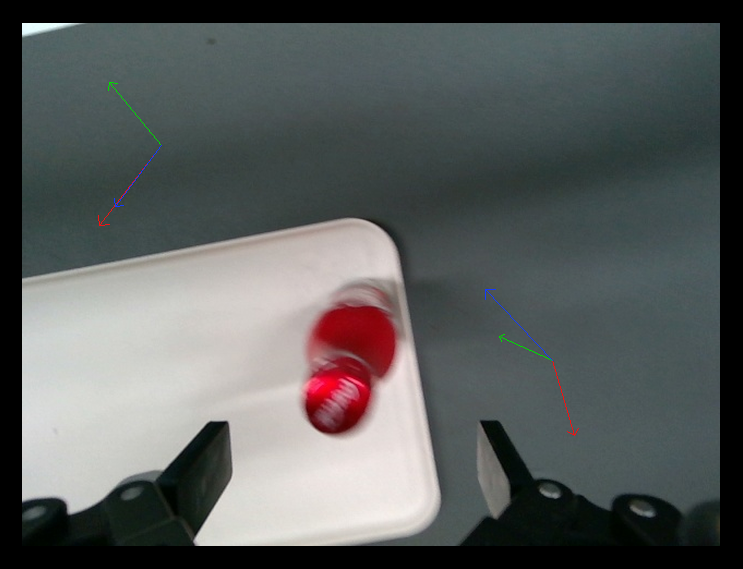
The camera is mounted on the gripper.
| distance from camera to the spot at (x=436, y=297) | 13.3 in |
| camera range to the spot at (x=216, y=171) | 12.7 in |
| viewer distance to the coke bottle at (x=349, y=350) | 9.2 in |
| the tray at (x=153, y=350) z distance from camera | 13.3 in |
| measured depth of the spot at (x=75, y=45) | 12.2 in |
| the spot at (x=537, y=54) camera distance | 12.4 in |
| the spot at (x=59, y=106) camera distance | 12.4 in |
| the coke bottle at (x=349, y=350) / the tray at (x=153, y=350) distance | 7.7 in |
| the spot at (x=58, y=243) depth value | 12.9 in |
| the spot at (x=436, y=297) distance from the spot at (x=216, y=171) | 7.8 in |
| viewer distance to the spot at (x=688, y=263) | 13.3 in |
